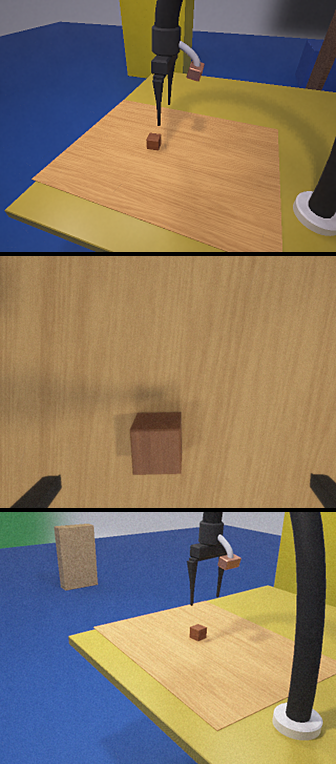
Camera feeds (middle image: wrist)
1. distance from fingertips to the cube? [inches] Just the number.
3.9
